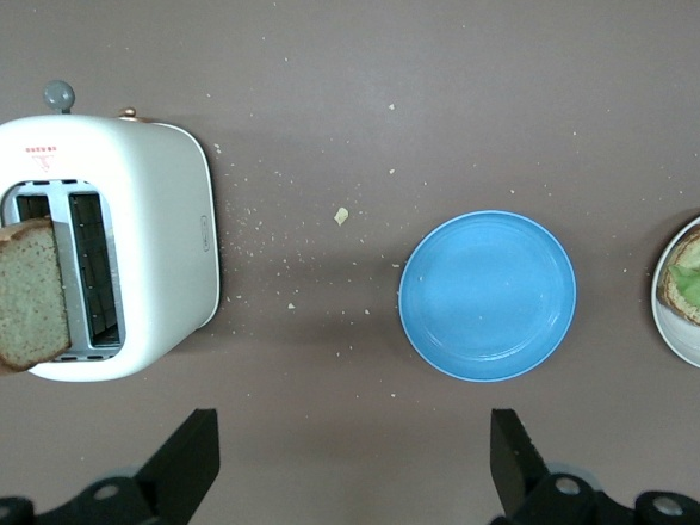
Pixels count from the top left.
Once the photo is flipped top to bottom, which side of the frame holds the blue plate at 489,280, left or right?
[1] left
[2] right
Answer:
[2]
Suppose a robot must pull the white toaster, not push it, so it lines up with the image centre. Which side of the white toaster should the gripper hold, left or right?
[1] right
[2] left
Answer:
[1]
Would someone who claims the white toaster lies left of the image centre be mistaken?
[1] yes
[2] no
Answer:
[2]
